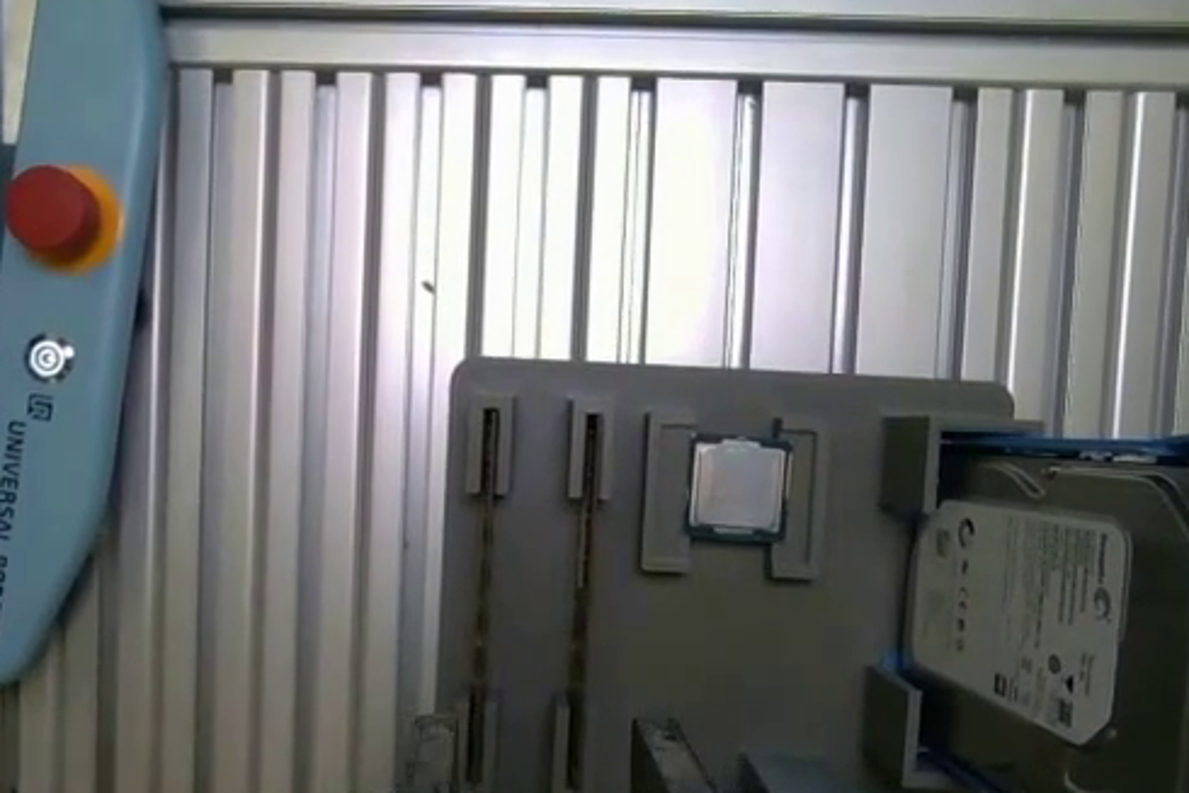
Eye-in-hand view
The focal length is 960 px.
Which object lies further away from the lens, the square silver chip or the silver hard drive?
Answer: the square silver chip
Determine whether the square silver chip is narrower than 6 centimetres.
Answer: yes
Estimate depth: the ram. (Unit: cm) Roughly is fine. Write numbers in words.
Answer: thirty-five centimetres
